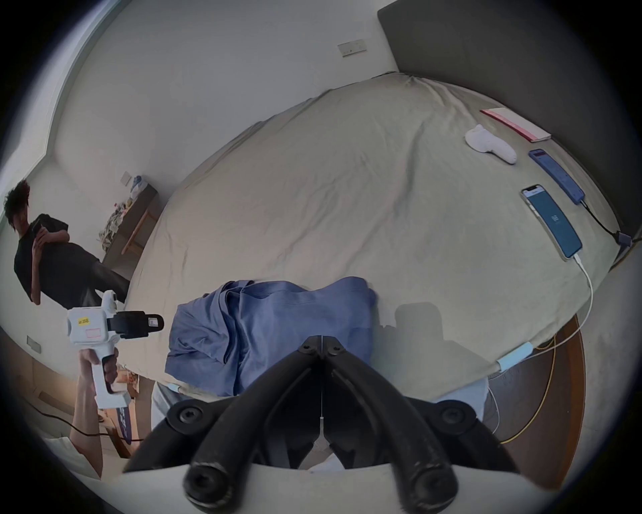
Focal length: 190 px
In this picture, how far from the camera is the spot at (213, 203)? approx. 24 in
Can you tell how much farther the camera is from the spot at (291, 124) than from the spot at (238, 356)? approx. 20 in
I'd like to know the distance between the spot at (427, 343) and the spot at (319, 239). approx. 9 in
